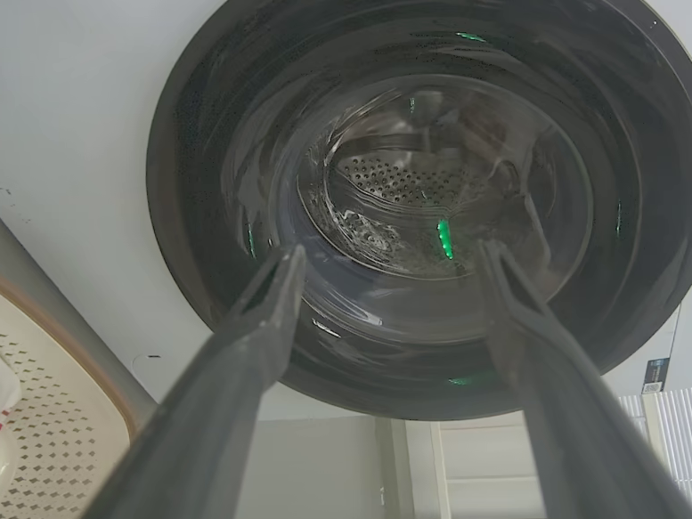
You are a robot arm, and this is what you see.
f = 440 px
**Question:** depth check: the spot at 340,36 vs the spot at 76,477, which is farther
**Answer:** The farther one is the spot at 76,477.

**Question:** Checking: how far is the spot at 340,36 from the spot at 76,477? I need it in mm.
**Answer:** Straight line: 523 mm.

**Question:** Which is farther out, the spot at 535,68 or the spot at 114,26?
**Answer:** The spot at 114,26 lies farther out.

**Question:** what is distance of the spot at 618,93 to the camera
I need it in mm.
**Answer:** Approximately 296 mm.

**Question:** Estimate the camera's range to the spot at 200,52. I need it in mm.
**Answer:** That's 327 mm.

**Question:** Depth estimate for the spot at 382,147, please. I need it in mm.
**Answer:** Maybe 428 mm.

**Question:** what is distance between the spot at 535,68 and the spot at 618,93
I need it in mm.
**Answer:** Close to 65 mm.

